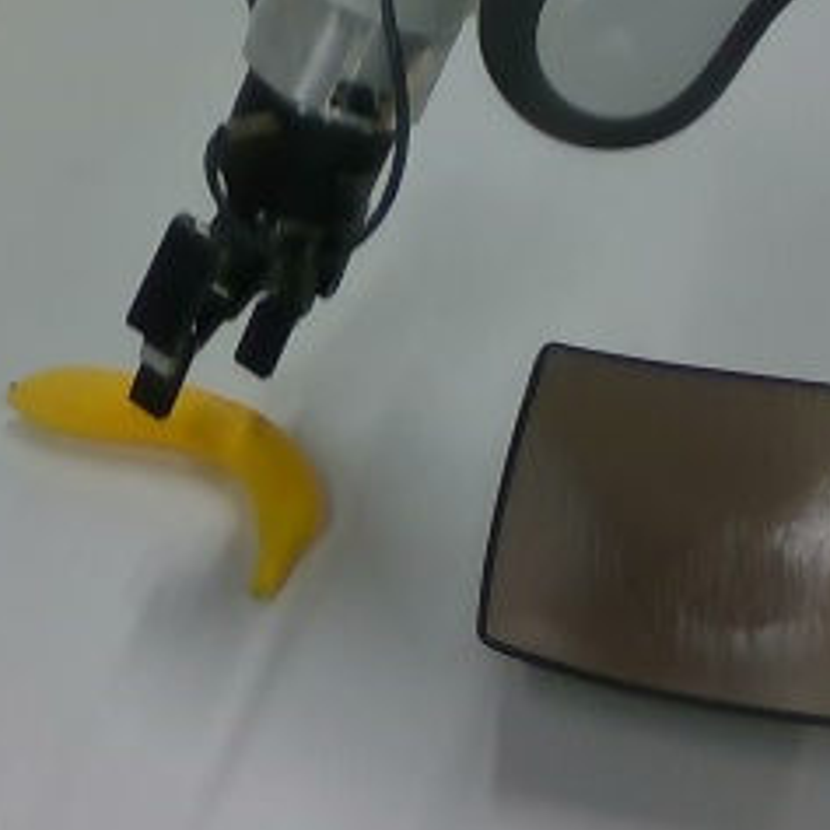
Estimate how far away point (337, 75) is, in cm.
92.0
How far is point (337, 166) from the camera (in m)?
0.949
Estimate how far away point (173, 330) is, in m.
0.952
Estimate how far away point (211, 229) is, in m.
0.955
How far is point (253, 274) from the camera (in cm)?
97.8
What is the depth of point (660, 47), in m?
0.807
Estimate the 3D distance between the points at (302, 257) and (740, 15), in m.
0.262
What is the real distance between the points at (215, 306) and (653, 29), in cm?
25.8
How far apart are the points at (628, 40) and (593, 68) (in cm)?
1.7
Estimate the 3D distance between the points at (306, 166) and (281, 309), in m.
0.131
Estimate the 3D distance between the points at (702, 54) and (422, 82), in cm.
15.2
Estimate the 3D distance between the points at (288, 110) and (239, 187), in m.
0.041
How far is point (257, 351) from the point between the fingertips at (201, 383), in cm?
4.4
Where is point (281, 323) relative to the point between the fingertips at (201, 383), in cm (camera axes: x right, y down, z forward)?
4.0, -2.8, 1.9
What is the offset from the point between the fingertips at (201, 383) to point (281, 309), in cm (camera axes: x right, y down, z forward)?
4.0, -3.5, 1.8
